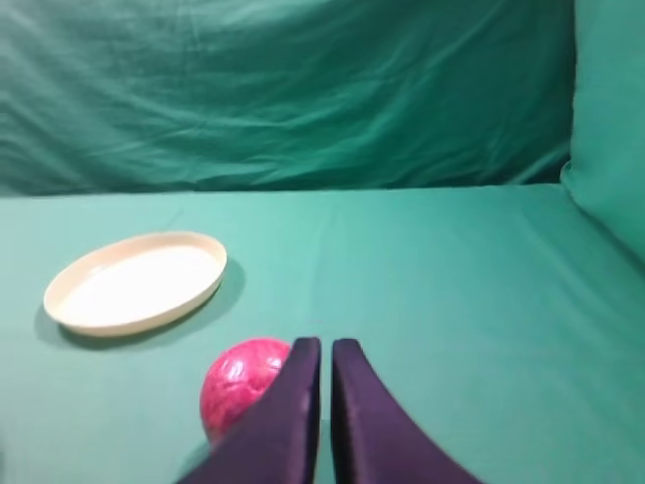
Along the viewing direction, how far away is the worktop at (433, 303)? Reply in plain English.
Depth: 47.8 centimeters.
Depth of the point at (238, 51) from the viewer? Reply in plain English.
The camera is 72.3 centimeters from the point at (238, 51).
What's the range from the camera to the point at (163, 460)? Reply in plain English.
I'd say 35.0 centimeters.
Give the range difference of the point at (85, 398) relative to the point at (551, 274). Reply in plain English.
Estimated -10.5 centimeters.
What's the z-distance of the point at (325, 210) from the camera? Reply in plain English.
66.1 centimeters.
